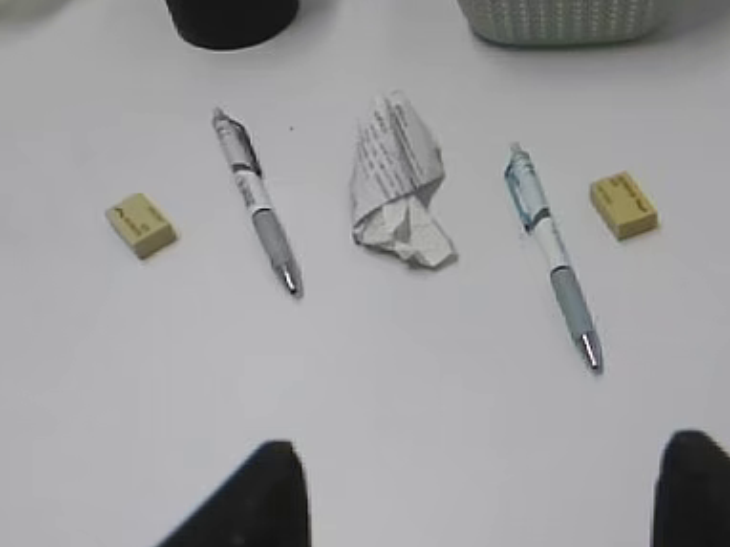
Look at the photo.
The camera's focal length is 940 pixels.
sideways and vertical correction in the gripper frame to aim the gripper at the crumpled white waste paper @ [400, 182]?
3.3 cm to the left and 5.5 cm down
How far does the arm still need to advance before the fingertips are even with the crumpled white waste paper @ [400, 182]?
33.1 cm
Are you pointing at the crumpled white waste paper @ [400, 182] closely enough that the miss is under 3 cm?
No
